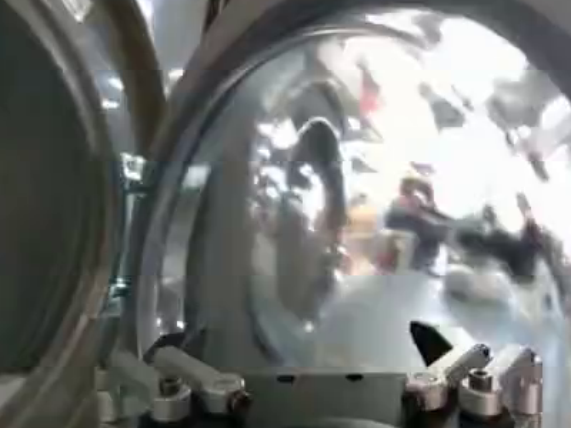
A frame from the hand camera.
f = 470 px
Is pixel (46, 3) farther from the camera than pixel (144, 100)? True or false?
false
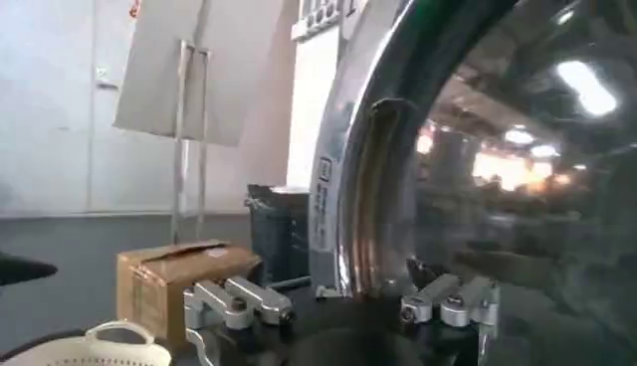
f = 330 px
Is pixel (159, 271) farther from the camera than pixel (128, 91)? True or false?
false
